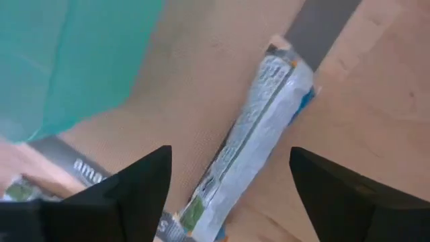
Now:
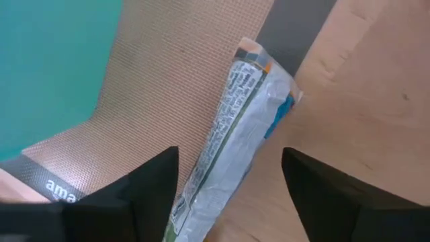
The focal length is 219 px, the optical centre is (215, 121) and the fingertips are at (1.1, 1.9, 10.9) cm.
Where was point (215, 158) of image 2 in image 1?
[246, 138]
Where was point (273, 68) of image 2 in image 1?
[299, 64]
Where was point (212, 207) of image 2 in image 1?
[240, 182]
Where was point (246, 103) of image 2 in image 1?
[276, 91]
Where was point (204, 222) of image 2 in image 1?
[231, 196]
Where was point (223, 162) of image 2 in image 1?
[253, 142]
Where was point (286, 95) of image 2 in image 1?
[309, 87]
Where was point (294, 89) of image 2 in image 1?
[315, 83]
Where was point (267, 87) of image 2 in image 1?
[294, 79]
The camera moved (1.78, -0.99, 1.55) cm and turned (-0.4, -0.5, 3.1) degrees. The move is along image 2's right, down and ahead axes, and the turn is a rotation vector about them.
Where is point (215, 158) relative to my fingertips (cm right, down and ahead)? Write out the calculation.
Same point in image 1: (246, 138)
Lens distortion: small
With the camera's turn undone = (246, 138) rotated by (0.4, 0.5, -3.1) degrees = (249, 135)
Shift in x = 249 - 215 = 34 px
Pixels from centre = 249 - 215 = 34 px
Depth = (focal length * move right - pixels from centre * move ahead) / shift = (219 * 1.78 - 34 * 1.55) / 34 = (389.82 - 52.7) / 34 = 337.12 / 34 = 9.9 cm
Right of the camera = (x - centre x) * depth / focal length = (215 - 215) * 9.9 / 219 = 0.0 cm
Down from the camera = (y - centre y) * depth / focal length = (158 - 121) * 9.9 / 219 = 1.7 cm
Offset = (right, down, depth) - fingertips = (0.0, 1.7, 9.9) - (1.1, 1.9, 10.9) = (-1.1, -0.2, -1.0) cm
Is that point where the fingertips would close? yes
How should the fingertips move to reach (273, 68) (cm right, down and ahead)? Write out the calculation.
Same point in image 1: (299, 64)
Lens distortion: small
With the camera's turn undone = (299, 64) rotated by (0.4, 0.5, -3.1) degrees = (298, 58)
Shift in x = 298 - 273 = 25 px
Pixels from centre = 298 - 215 = 83 px
Depth = (focal length * move right - pixels from centre * move ahead) / shift = (219 * 1.78 - 83 * 1.55) / 25 = (389.82 - 128.65) / 25 = 261.17 / 25 = 10.4 cm
Right of the camera = (x - centre x) * depth / focal length = (273 - 215) * 10.4 / 219 = 2.8 cm
Down from the camera = (y - centre y) * depth / focal length = (68 - 121) * 10.4 / 219 = -2.5 cm
Offset = (right, down, depth) - fingertips = (2.8, -2.5, 10.4) - (1.1, 1.9, 10.9) = (1.7, -4.4, -0.5) cm
Is that point where the fingertips would close? no
